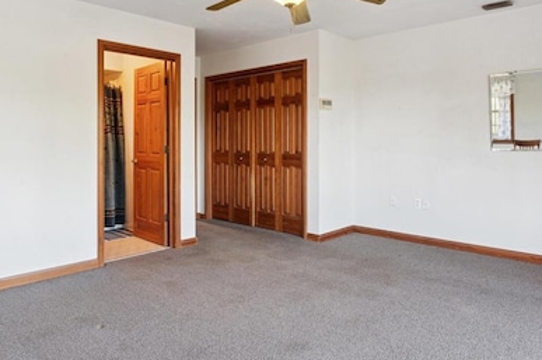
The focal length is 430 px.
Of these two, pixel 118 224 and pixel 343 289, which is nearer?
pixel 343 289

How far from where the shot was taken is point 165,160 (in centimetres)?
482

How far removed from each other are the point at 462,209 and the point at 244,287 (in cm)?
253

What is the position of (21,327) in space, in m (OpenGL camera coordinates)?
(-1.56, -0.91, -2.90)

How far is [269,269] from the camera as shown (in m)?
4.02

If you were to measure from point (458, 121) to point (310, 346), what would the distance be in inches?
121

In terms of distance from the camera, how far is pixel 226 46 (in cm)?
569

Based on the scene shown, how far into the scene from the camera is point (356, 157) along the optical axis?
5.43 meters

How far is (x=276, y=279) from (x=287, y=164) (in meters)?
1.93

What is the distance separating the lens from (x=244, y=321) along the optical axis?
2.91 metres

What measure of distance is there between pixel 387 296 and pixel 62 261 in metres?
2.78

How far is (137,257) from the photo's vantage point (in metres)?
4.49

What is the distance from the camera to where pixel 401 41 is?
16.0 feet

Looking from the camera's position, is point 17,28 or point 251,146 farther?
point 251,146

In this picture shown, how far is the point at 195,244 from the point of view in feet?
16.2

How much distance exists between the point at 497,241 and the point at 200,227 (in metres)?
3.57

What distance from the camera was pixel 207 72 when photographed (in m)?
6.27

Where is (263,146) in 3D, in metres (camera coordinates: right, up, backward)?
(-0.09, 0.45, -5.64)

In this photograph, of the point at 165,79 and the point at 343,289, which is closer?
the point at 343,289

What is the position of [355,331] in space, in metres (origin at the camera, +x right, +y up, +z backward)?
(0.52, -0.92, -2.74)

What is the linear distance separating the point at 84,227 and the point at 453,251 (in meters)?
3.67

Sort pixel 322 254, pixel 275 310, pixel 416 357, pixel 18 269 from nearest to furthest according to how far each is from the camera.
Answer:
pixel 416 357 → pixel 275 310 → pixel 18 269 → pixel 322 254

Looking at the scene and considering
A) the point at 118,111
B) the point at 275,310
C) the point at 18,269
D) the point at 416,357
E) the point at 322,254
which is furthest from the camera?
the point at 118,111
